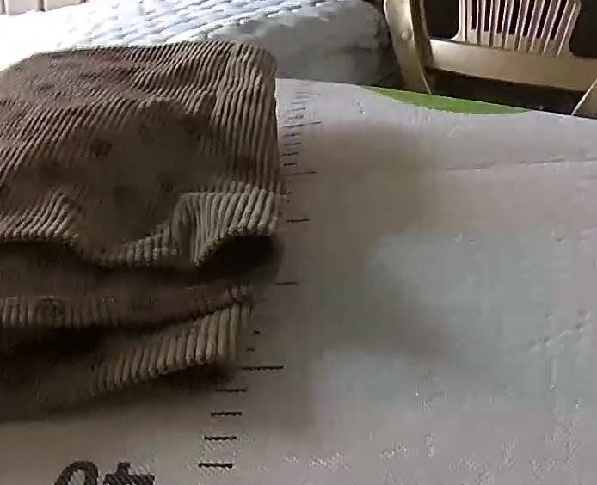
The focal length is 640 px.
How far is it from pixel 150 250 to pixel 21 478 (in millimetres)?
84

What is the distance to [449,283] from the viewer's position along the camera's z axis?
223 mm

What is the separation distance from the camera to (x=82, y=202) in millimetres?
225

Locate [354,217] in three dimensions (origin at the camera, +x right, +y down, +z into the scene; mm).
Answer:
(23, -10, 269)

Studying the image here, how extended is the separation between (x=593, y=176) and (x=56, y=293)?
233 millimetres

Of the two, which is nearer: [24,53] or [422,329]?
[422,329]

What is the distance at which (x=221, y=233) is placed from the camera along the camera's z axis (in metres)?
0.213

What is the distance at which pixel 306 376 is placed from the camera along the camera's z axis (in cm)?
19.1

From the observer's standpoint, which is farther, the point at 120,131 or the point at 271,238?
the point at 120,131

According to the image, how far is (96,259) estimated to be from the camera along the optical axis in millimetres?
207

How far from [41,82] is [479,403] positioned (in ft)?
0.818

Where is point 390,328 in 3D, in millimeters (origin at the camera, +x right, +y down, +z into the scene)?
(30, 27, 205)

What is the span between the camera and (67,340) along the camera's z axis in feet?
0.659

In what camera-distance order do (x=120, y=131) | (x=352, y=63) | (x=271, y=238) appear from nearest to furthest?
(x=271, y=238), (x=120, y=131), (x=352, y=63)

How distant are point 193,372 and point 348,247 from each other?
0.273 feet

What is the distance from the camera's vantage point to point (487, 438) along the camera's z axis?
0.523ft

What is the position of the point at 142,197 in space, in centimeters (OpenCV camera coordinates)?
(-5.9, -1.8, 24.1)

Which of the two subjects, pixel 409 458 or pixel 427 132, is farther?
pixel 427 132

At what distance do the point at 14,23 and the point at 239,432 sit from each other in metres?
1.729

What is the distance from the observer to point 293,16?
0.881 m

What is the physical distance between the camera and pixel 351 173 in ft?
0.994

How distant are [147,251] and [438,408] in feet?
0.351

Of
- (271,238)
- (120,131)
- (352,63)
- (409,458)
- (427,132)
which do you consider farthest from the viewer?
(352,63)
